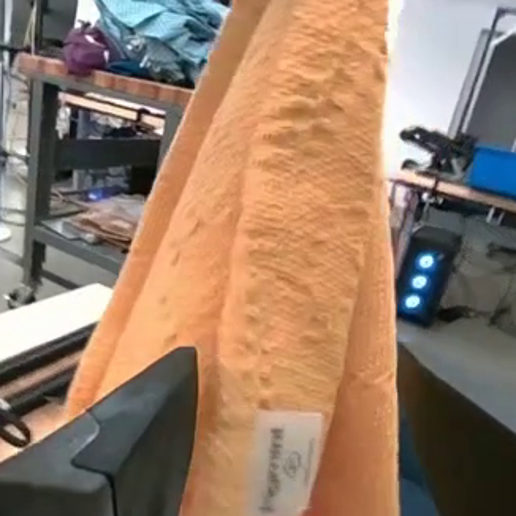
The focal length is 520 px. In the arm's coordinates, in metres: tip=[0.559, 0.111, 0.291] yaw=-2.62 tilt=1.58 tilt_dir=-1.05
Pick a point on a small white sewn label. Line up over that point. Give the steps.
Small white sewn label: at (284, 469)
Where the gripper would land: (282, 422)
Gap right in the image ≈ 0.003 m
Gap up in the image ≈ -0.001 m
Image right, in the arm's axes = (cos(yaw), sin(yaw)) = (cos(-2.62), sin(-2.62)) = (-0.867, -0.498)
Image up, in the arm's axes = (-sin(yaw), cos(yaw)) = (0.498, -0.867)
Move = gap right · image right + gap up · image up = 0.003 · (-0.867, -0.498) + (-0.001) · (0.498, -0.867) = (-0.003, -0.001) m
New position = tip + move = (0.559, 0.111) + (-0.003, -0.001) = (0.556, 0.110) m
Length of the move = √((-0.003)² + (-0.001)²) = 0.003 m
Lined up before moving (within 0.02 m)? 0.003 < 0.02, so yes
